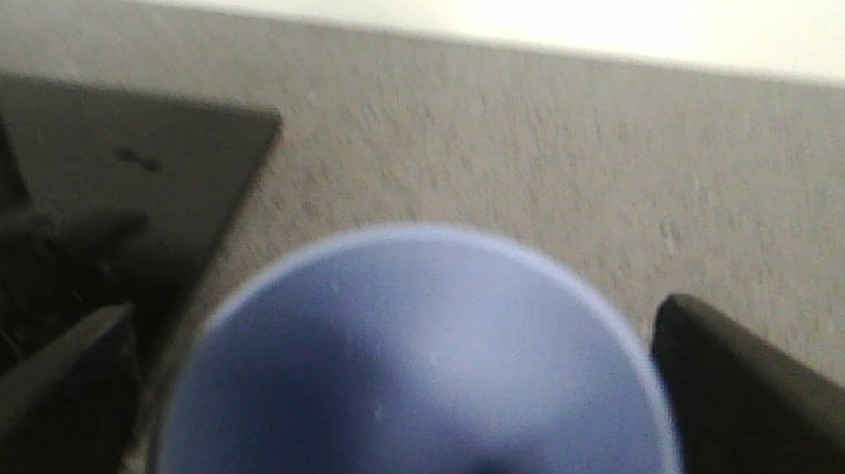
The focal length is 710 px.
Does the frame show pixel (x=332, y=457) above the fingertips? No.
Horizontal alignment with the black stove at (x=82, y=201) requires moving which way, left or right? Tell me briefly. Confirmed: left.
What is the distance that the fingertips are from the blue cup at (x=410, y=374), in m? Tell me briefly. About 0.014 m.
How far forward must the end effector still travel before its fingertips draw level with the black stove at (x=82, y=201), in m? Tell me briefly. Around 0.171 m to go.
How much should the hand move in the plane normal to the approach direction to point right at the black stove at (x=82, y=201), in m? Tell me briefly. It's 0.128 m left and 0.048 m down.
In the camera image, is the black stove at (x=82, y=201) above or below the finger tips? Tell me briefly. In the camera image, the black stove at (x=82, y=201) is above the finger tips.
